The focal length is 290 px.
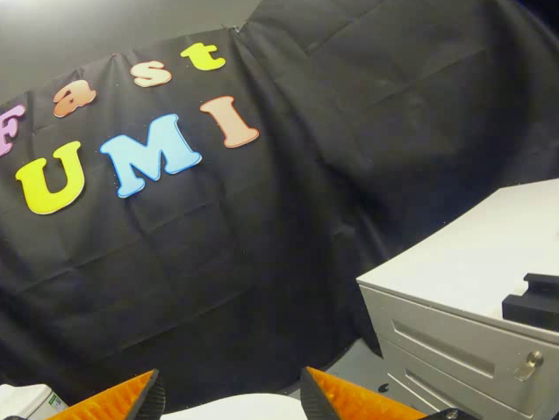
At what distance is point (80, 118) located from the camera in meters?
0.996

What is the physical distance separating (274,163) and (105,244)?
788 mm

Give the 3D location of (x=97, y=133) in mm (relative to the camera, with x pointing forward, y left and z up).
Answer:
(1010, 740, 410)

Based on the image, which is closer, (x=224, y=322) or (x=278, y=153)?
(x=224, y=322)

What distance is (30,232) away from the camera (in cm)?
80.6

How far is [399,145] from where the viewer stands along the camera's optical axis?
0.935 metres

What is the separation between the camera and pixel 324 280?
4.048ft

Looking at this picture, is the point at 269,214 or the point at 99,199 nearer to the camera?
the point at 99,199

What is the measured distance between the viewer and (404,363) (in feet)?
1.336

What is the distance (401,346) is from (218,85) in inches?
53.78

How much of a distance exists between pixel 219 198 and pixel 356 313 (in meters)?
0.857

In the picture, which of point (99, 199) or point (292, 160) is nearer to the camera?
point (99, 199)

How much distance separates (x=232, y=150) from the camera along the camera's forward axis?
1.194m

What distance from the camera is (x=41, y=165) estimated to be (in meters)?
0.885

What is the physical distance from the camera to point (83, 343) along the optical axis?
0.787 meters

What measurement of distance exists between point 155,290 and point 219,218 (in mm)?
404

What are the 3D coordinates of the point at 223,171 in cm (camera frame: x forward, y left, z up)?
(116.5, 22.6, 18.4)
